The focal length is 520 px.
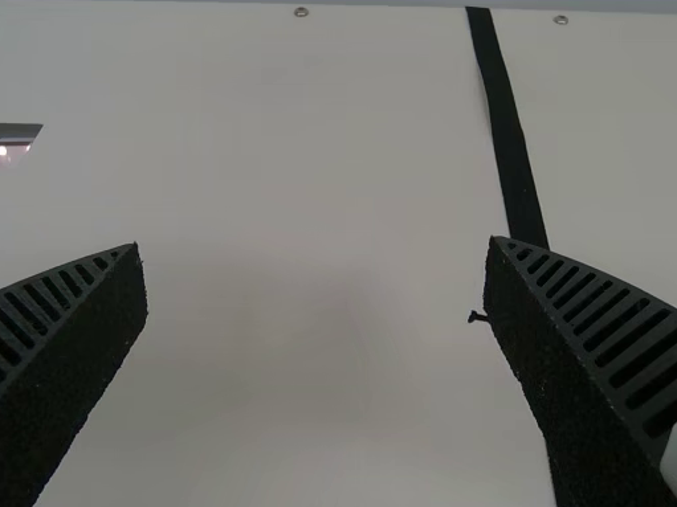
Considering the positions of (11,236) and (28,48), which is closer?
(11,236)

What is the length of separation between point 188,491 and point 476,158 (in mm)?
290

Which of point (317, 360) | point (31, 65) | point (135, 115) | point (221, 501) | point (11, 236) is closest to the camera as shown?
point (221, 501)

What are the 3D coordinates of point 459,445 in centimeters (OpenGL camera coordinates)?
(6.1, -9.7, -26.1)

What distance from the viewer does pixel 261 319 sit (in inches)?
12.04

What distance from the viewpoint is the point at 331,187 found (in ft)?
1.214

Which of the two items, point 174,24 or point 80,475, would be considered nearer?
point 80,475

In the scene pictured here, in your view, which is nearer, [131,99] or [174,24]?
[131,99]

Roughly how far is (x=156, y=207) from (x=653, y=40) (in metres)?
0.471

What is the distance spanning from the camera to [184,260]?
0.332 m

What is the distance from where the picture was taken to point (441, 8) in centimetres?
51.8

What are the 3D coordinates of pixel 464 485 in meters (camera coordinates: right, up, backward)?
(0.061, -0.113, -0.249)

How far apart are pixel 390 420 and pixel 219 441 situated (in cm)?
8.8

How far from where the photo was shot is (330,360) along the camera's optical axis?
0.290m

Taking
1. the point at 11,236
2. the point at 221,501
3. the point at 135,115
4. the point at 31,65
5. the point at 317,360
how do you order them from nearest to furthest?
the point at 221,501, the point at 317,360, the point at 11,236, the point at 135,115, the point at 31,65

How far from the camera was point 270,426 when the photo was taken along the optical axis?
0.268m

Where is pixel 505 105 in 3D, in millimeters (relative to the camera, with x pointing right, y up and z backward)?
(136, 121, -423)

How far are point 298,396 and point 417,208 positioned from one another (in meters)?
0.154

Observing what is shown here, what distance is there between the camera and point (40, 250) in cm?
33.7

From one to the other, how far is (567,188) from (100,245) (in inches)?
12.68

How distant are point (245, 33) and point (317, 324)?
12.62 inches

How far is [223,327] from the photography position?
0.303 meters

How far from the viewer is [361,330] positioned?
301 millimetres
